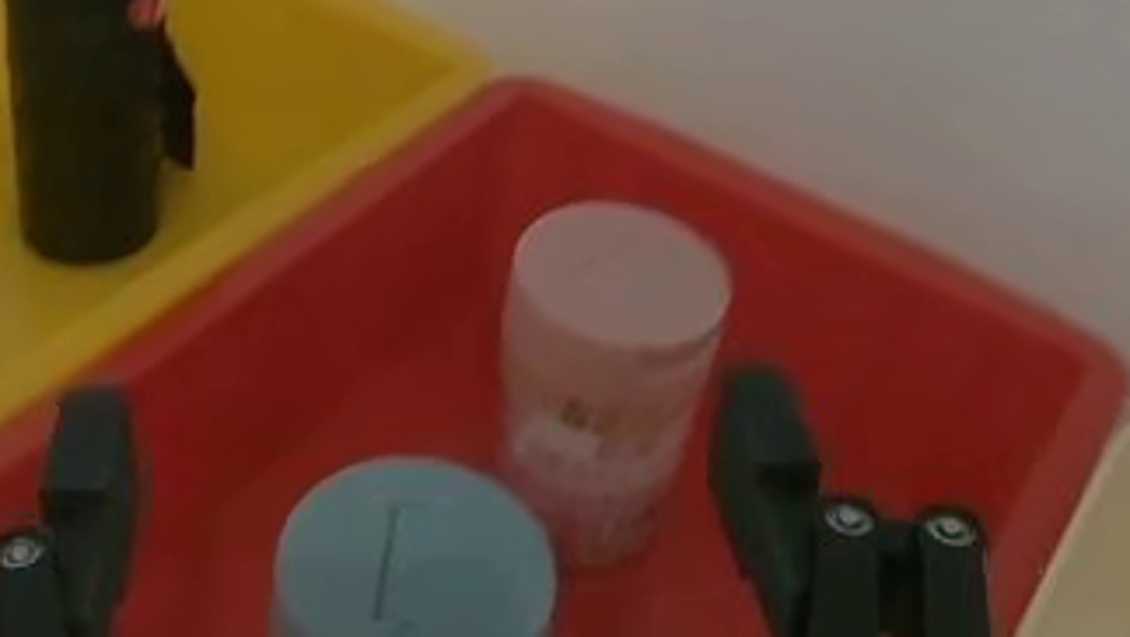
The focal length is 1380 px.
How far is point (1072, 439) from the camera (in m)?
0.299
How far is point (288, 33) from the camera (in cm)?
43.8
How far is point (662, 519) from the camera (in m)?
0.353
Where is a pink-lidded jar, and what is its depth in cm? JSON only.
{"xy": [617, 309], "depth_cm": 30.2}
